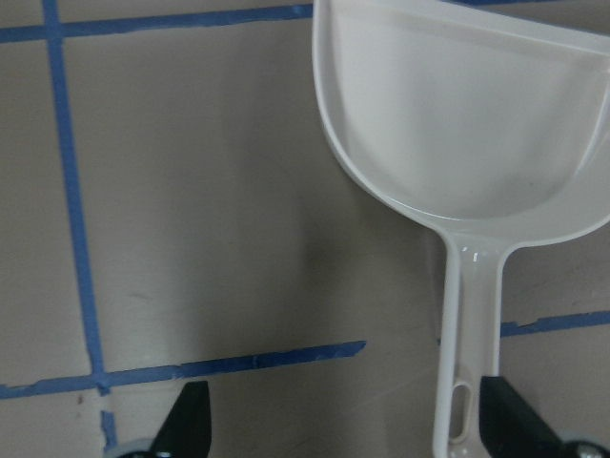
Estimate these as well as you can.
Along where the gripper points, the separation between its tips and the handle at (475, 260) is 9.7 cm.
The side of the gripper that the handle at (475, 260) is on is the right.
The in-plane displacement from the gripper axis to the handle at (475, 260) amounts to 8.2 cm right and 3.0 cm up.
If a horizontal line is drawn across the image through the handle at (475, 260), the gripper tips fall below it.
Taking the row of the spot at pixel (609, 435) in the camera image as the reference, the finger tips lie above it.
